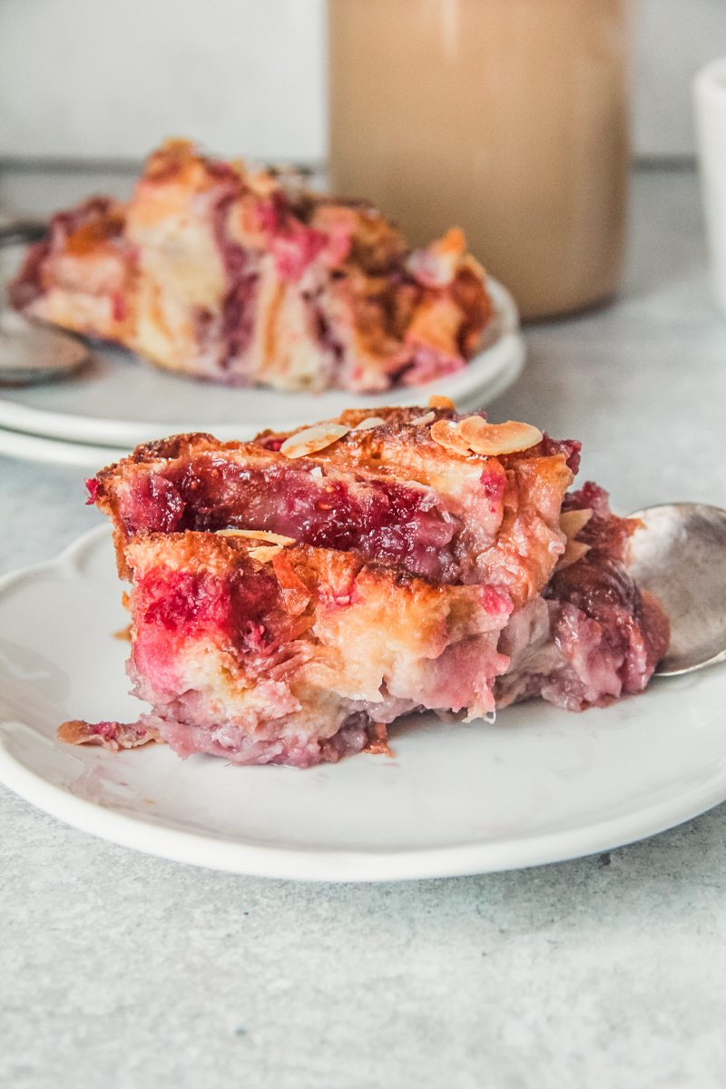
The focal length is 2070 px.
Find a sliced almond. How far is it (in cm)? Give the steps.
Location: (257, 535)
Opposite edges: (217, 530), (294, 540)
Span in the image = sqrt((294 - 217)**2 + (540 - 530)**2) = 78 px
Physical span ~ 1.6 cm
Distance from the camera = focal length * physical span / span in the image = 2070 * 1.6 / 78 = 42.5 cm
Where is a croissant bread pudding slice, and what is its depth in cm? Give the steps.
Location: (365, 586)
Opposite edges: (130, 599), (626, 568)
Span in the image = sqrt((626 - 130)**2 + (599 - 568)**2) = 497 px
Physical span ~ 10.2 cm
Distance from the camera = focal length * physical span / span in the image = 2070 * 10.2 / 497 = 42.5 cm
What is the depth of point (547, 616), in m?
0.428
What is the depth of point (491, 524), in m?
0.423
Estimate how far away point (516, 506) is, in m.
0.426
